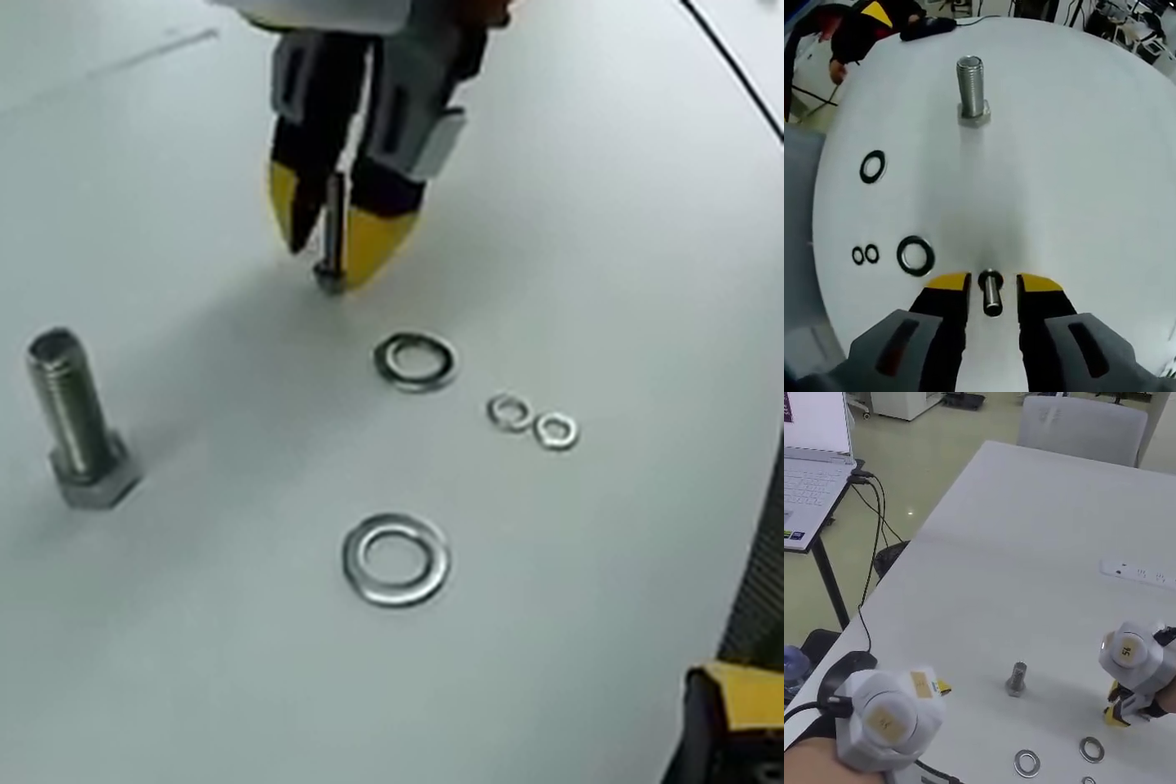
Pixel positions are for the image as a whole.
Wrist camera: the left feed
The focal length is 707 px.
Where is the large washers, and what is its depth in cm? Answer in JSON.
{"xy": [398, 552], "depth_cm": 23.7}
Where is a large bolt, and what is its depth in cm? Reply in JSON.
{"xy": [85, 411], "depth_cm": 22.5}
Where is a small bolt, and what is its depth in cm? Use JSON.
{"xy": [335, 249], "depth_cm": 32.8}
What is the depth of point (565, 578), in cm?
22.8
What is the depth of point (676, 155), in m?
0.491
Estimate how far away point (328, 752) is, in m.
0.186
